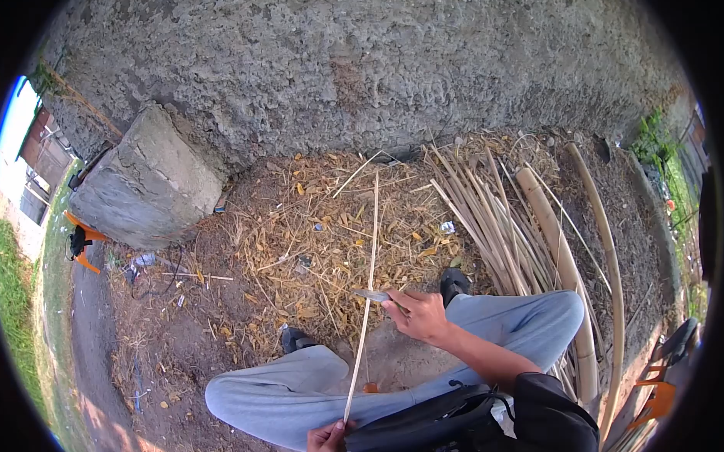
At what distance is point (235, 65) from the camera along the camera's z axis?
526 mm

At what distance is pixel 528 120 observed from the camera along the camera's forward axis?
0.910 m

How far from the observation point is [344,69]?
64.6 cm

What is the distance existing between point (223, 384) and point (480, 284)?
842 millimetres

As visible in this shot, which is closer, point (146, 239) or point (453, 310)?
point (453, 310)

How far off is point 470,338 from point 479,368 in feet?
0.207

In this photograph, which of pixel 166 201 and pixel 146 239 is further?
pixel 146 239

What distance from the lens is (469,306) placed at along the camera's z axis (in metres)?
0.636

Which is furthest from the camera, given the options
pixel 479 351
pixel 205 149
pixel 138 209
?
pixel 205 149

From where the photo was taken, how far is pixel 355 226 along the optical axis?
2.931 feet

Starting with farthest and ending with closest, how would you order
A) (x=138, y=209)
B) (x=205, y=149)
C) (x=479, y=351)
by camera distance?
(x=205, y=149) > (x=138, y=209) > (x=479, y=351)

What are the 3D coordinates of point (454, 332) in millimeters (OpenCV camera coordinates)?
(172, 196, 386)

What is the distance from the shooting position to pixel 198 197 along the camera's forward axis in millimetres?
780

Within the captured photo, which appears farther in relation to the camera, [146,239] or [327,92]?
[146,239]

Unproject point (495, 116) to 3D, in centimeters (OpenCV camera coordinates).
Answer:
(62.1, -50.7, 89.1)

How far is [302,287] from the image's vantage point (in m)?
0.826

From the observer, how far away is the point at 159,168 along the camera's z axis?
56.2cm

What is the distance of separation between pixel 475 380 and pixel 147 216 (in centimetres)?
117.2

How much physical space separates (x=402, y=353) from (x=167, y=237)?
3.617 feet

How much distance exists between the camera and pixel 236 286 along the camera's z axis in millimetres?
822

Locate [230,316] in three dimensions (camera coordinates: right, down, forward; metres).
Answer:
(-0.522, 0.363, 0.795)

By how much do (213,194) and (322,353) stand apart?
0.785 meters

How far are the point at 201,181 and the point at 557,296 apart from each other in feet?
3.995
